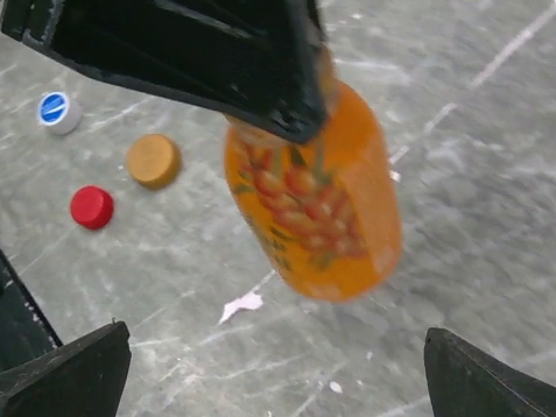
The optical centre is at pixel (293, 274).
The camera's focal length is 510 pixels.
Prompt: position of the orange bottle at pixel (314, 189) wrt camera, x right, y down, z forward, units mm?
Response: (7, -29, 173)

